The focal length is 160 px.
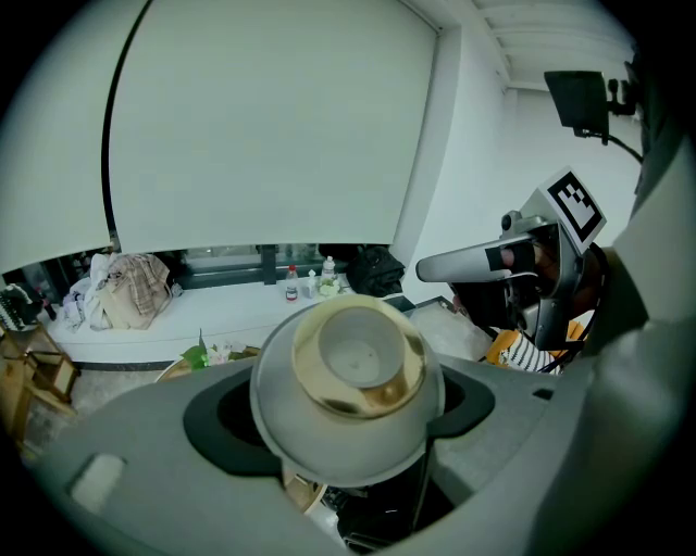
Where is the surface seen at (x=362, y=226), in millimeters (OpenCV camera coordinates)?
(103, -328, 1052)

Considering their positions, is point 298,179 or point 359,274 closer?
point 298,179

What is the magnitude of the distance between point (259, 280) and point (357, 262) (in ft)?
2.145

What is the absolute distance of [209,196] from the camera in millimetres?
558

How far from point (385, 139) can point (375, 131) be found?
0.083 metres

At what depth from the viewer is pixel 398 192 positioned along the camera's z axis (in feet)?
3.444

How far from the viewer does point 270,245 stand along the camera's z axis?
2.827ft

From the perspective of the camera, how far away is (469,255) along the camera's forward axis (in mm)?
119

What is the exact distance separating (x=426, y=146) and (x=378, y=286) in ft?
3.369

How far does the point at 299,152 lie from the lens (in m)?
0.656

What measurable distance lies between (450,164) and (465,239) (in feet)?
2.847

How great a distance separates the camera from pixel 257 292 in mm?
892

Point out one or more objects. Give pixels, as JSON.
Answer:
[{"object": "container", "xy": [348, 376]}]

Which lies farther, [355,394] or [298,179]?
[298,179]

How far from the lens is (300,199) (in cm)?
77.9

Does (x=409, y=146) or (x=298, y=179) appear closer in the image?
(x=298, y=179)

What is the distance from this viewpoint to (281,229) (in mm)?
809

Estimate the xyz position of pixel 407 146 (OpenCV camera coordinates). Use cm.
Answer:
(39.8, -86.2, 88.4)
